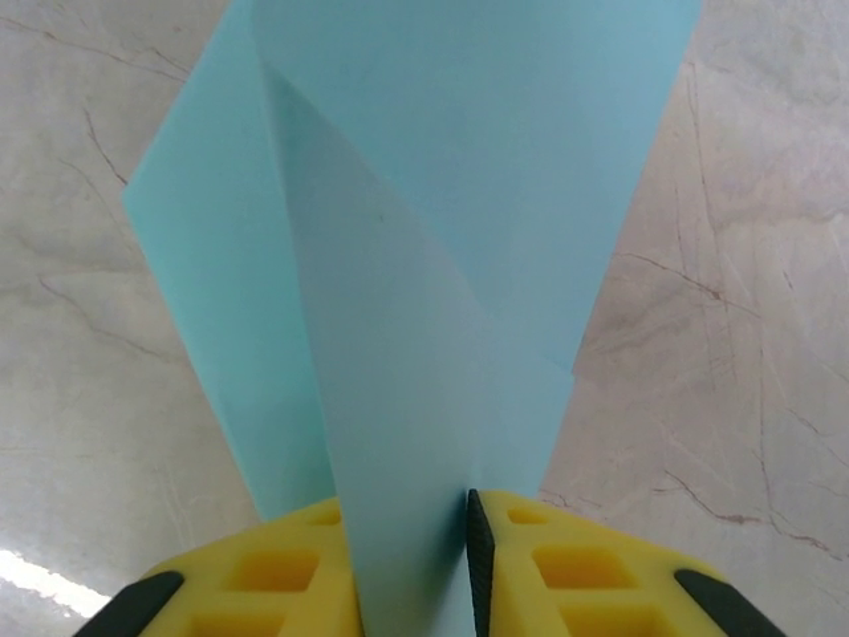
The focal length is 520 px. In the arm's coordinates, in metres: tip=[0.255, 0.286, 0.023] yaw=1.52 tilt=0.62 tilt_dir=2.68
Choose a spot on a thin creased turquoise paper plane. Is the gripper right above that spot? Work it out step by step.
Thin creased turquoise paper plane: at (378, 193)
Spot straight below the gripper: (426, 517)
Gap right in the image ≈ -0.007 m
Gap up in the image ≈ 0.062 m
Image right, in the arm's axes = (cos(yaw), sin(yaw)) = (cos(1.52), sin(1.52)) = (0.051, 0.999)
Image up, in the arm's axes = (-sin(yaw), cos(yaw)) = (-0.999, 0.051)
Move = gap right · image right + gap up · image up = -0.007 · (0.051, 0.999) + 0.062 · (-0.999, 0.051) = (-0.062, -0.004) m
Goal = tip + move = (0.255, 0.286) + (-0.062, -0.004) = (0.193, 0.282) m
Length of the move = √((-0.062)² + (-0.004)²) = 0.062 m
Lined up (within 0.02 m)? 0.062 ≥ 0.02, so no
